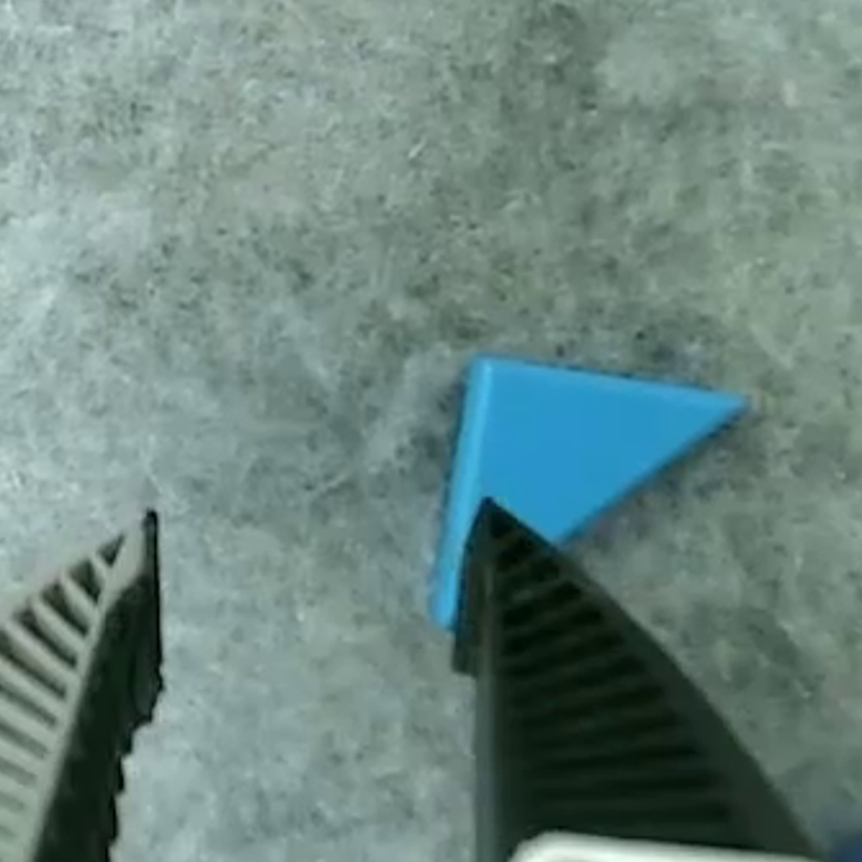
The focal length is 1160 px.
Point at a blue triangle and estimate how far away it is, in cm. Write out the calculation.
Pixel: (557, 441)
Opposite edges: (477, 358), (594, 515)
Size in the image = √((594 - 477)² + (515 - 358)²) = 196 px
Real size ≈ 2.4 cm
Distance = focal length · real size / size in the image = 1160 · 2.4 / 196 = 14.2 cm
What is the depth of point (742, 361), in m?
0.15
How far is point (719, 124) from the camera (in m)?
0.15
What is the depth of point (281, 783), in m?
0.15
